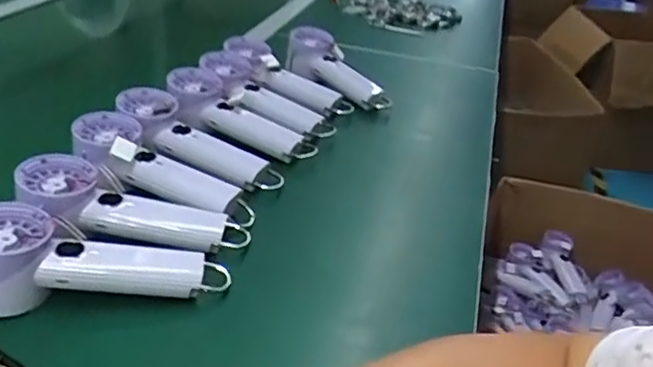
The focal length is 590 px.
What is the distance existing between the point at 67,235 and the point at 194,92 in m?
0.283

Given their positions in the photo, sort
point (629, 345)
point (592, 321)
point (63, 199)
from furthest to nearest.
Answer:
point (592, 321)
point (63, 199)
point (629, 345)

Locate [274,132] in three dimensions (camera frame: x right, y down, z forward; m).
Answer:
(-0.060, -0.059, 0.690)

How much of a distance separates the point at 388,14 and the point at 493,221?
1.688ft

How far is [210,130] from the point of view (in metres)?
0.683

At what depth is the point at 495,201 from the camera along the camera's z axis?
51.02 inches

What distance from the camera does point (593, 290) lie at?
4.338 feet

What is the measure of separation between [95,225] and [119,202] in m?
0.028

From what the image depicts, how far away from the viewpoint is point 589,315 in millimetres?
1256

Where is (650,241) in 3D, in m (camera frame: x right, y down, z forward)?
(0.729, 0.130, 1.331)

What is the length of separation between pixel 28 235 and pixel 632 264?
1351mm

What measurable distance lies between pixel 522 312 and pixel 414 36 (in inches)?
24.27

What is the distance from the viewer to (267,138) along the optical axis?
0.678 m

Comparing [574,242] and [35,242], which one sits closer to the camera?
[35,242]

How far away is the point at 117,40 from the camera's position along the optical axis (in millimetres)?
1623

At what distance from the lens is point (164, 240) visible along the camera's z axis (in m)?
0.511

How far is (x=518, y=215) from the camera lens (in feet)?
4.365

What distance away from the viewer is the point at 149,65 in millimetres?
1714

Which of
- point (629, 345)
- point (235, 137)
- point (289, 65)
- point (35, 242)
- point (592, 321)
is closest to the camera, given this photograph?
point (629, 345)

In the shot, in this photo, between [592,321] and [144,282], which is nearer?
[144,282]

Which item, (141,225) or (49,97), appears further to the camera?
(49,97)

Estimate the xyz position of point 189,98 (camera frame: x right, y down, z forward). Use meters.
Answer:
(-0.156, -0.097, 0.675)

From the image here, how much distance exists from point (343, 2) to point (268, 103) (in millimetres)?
674
